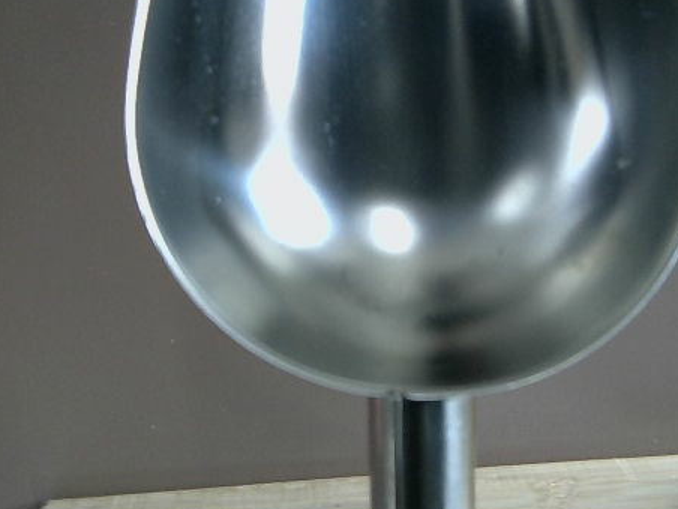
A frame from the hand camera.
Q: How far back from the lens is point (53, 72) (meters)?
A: roughly 0.276 meters
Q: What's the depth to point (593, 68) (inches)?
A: roughly 4.9 inches
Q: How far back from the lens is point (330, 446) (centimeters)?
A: roughly 33.6 centimeters
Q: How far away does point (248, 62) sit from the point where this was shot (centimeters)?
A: roughly 13.2 centimeters
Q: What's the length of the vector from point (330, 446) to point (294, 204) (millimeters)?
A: roughly 231 millimeters
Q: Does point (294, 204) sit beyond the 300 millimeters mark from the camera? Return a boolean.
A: false
